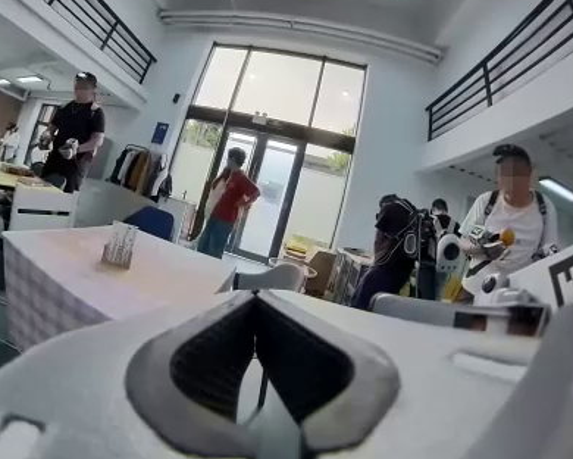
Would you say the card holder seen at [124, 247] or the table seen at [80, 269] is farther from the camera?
Given the card holder seen at [124, 247] and the table seen at [80, 269], the farther one from the lens is the card holder.

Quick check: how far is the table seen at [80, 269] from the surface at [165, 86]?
The real-world distance between the table seen at [80, 269] and the surface at [165, 86] is approximately 496 cm.

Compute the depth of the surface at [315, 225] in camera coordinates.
The camera is separated from the surface at [315, 225] by 425 cm.

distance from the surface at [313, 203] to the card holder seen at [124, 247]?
The 3D distance between the surface at [313, 203] and the card holder seen at [124, 247] comes to 376 cm.

